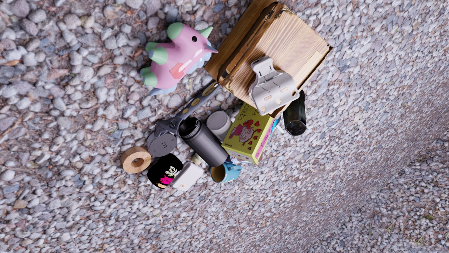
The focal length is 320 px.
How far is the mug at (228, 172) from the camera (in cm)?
129.5
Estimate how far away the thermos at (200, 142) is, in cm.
107.4
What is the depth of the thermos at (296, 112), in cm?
115.4
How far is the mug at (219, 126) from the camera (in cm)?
112.6
